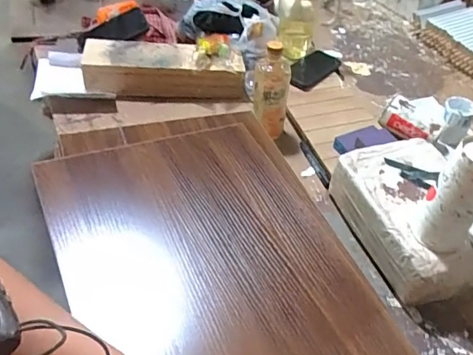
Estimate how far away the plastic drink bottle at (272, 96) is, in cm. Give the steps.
Opposite edges: (279, 41), (270, 137)
True size ≈ 19.1 cm
Size in the image = √((279 − 270)² + (137 − 41)²) = 96 px
Focal length ≈ 450 px
Distance = focal length × true size / size in the image = 450 × 19.1 / 96 = 89.5 cm
